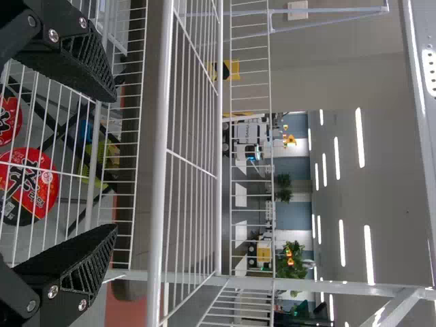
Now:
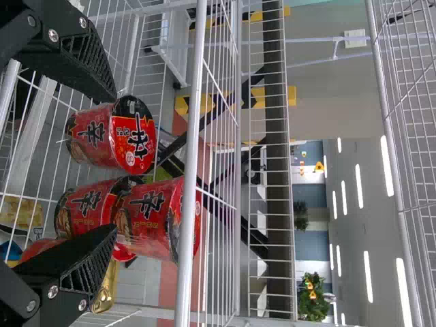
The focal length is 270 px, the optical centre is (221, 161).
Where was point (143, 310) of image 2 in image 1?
[128, 274]
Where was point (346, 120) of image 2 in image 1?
[327, 91]
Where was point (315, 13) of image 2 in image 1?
out of view
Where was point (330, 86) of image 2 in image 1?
[312, 56]
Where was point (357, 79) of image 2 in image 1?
[340, 48]
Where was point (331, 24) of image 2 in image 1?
out of view
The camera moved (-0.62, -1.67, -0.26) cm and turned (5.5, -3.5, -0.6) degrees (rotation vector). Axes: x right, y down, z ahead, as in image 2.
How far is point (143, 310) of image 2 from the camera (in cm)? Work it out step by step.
Match in image 1: (128, 274)
Lens distortion: small
Without the rotation = (128, 274) rotated by (-5.5, 3.5, 0.6) degrees = (141, 302)
Disparity in y = 302 - 310 = -8 px, too small to triangulate
Depth by eye ≈ 49.0 cm
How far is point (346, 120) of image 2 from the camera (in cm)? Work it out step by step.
Match in image 1: (327, 91)
Lens distortion: small
Without the rotation = (327, 91) rotated by (-5.5, 3.5, 0.6) degrees = (345, 118)
Disparity in y = 118 - 120 = -2 px, too small to triangulate
Depth by eye ≈ 187.9 cm
